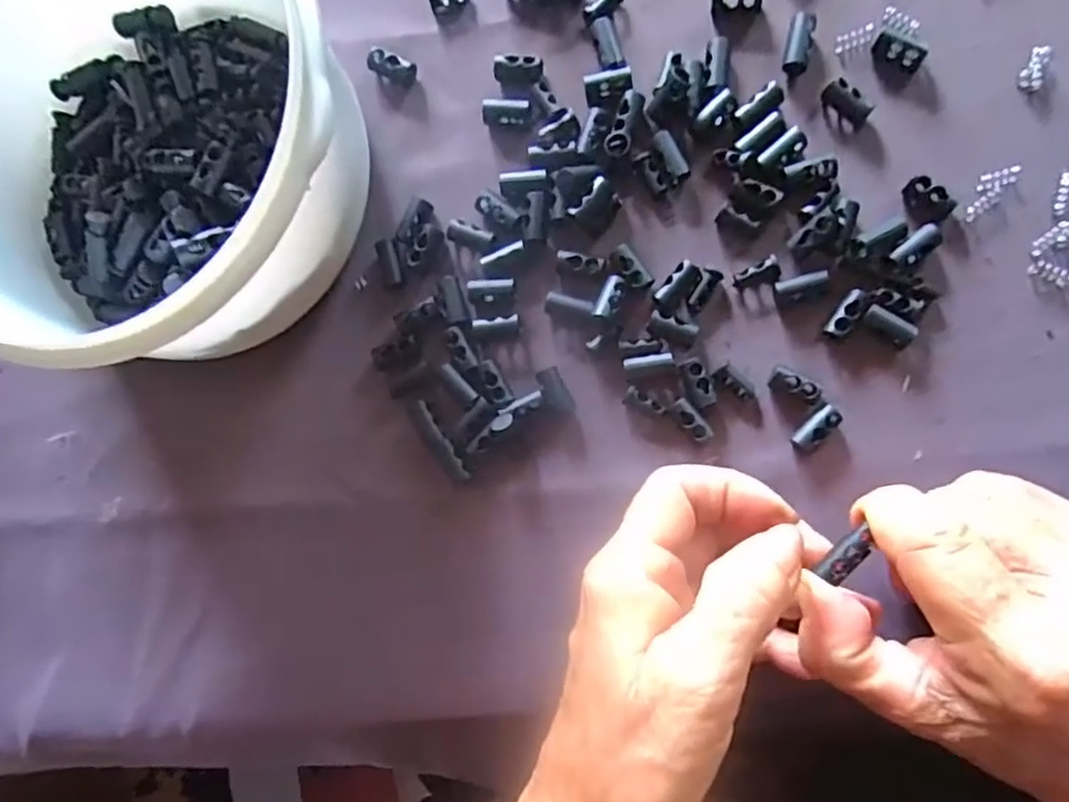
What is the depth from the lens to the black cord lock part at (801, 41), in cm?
23.9
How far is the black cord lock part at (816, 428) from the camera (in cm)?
23.7
